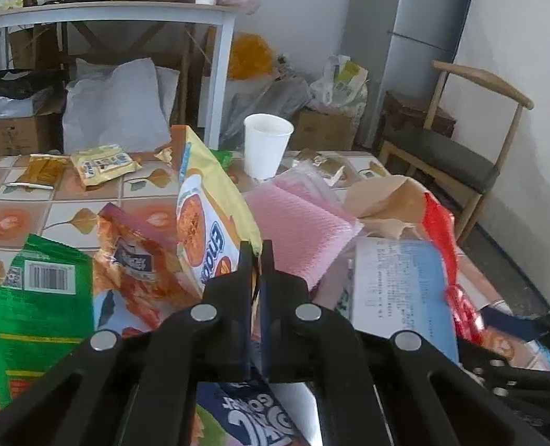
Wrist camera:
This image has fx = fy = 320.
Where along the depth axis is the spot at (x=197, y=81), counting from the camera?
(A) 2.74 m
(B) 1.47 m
(B) 1.47 m
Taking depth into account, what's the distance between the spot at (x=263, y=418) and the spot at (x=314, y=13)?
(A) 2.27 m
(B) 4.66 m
(A) 2.27 m
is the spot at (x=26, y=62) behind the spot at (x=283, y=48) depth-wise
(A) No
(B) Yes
(A) No
